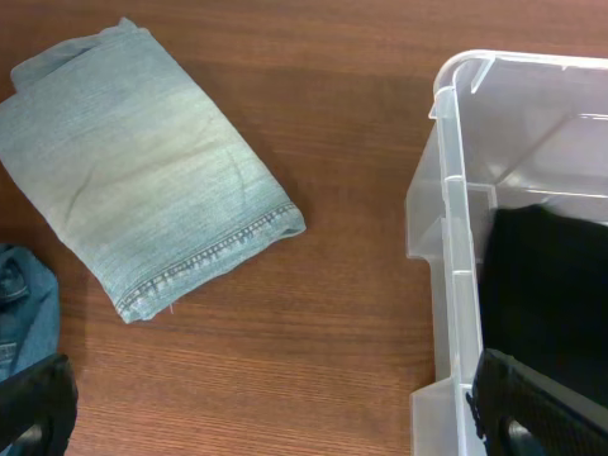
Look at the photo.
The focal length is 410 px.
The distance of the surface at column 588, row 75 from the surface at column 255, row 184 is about 22.8 cm.
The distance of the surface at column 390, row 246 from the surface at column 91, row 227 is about 23.4 cm.
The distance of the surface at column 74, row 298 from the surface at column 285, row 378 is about 17.9 cm.
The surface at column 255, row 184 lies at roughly 33.2 cm from the camera.
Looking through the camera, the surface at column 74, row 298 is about 31.6 cm away.
